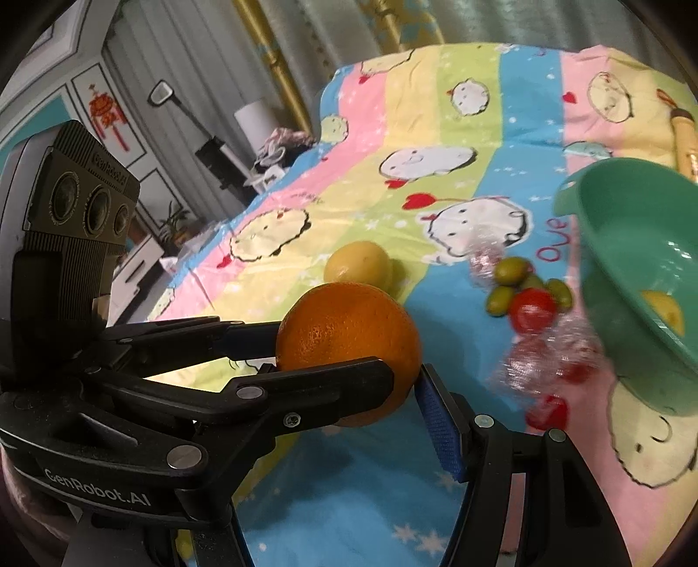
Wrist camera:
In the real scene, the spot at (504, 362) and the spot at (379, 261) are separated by 11.6 cm, point to point.
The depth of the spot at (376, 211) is 32.4 cm.
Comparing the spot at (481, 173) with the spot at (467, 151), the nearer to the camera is the spot at (481, 173).
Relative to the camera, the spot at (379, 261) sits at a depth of 20.3 cm.
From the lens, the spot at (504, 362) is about 13.1 cm away.
